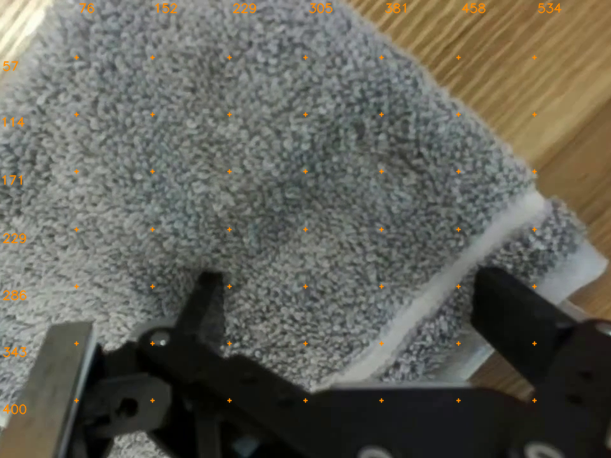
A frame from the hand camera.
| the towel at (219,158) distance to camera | 13.8 cm |
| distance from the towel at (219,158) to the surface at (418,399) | 8.5 cm |
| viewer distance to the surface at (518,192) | 15.2 cm |
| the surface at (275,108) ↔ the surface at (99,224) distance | 6.5 cm |
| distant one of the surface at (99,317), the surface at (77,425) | the surface at (99,317) |
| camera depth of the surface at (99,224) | 14.0 cm |
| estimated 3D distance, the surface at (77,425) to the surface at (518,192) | 13.7 cm |
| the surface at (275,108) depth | 13.5 cm |
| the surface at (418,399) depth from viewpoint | 9.4 cm |
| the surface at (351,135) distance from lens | 14.1 cm |
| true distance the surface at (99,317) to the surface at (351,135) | 10.0 cm |
